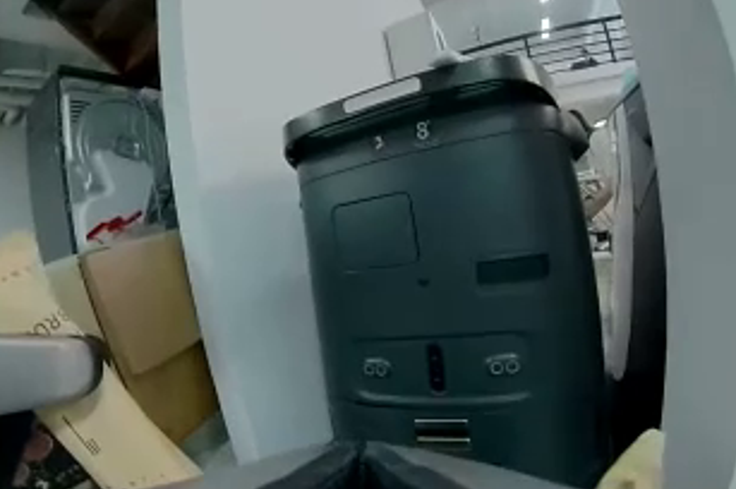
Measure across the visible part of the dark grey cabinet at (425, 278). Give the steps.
True size ≈ 51.7 cm
Edges: (311, 287), (594, 265)
Size in the image = √((594 − 311)² + (287 − 265)²) = 284 px
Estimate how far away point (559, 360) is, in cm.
53.8
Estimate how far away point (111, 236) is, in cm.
99.6
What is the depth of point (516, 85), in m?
0.487
